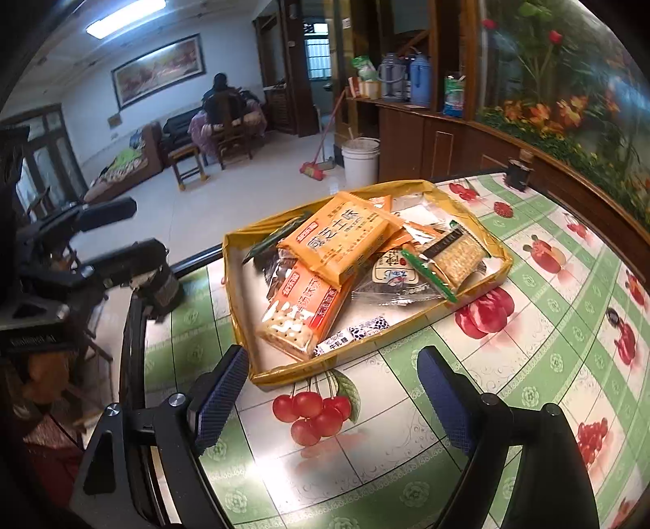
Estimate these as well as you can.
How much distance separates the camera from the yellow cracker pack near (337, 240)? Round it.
22 centimeters
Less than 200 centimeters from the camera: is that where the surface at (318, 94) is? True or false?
false
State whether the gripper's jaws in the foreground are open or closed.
The gripper's jaws are open.
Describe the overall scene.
A gripper is held over a table with a green and white checked cover printed with fruit, where a shallow tray holds several packaged snacks. Behind it is a tiled living area with wooden furniture, a framed picture on the wall and a person seated with their back to the camera. A large wood-framed panel showing plants and flowers stands on the right.
